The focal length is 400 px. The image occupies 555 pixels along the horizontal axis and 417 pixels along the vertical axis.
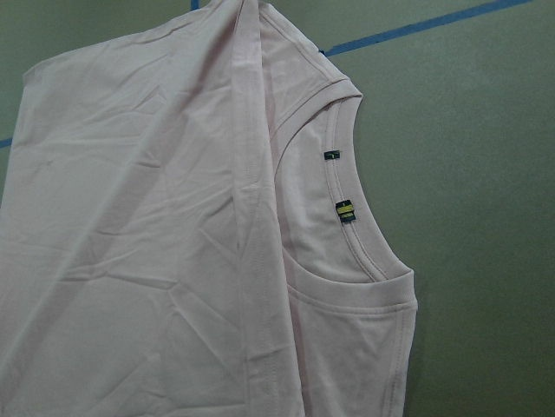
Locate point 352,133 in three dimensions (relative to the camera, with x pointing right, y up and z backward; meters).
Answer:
(0.059, 0.059, -0.323)

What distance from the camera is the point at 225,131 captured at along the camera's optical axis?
362mm

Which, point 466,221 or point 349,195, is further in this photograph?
point 349,195

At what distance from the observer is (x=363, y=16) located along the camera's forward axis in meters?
0.366

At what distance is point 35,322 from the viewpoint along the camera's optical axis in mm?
342

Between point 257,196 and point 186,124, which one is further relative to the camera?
point 186,124

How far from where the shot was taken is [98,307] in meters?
0.330

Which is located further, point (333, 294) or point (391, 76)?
point (391, 76)

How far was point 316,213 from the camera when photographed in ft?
1.005

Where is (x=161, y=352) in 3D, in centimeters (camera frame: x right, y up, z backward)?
(-8.8, -10.9, -30.0)

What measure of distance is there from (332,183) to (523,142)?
0.136 metres

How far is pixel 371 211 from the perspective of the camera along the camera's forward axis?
0.294 meters

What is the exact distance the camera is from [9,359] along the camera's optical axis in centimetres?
33.6

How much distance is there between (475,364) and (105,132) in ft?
1.238

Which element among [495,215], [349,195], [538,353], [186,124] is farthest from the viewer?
[186,124]

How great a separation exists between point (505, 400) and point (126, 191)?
1.074ft

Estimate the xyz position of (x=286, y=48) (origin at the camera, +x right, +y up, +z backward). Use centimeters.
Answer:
(0.8, 15.0, -37.9)

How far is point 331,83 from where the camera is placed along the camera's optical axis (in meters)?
0.345

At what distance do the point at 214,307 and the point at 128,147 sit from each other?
7.38 inches

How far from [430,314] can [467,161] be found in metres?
0.113

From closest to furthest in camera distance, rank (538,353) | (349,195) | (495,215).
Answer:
(538,353), (495,215), (349,195)

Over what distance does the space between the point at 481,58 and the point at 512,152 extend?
0.281 ft

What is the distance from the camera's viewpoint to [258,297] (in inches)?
11.54
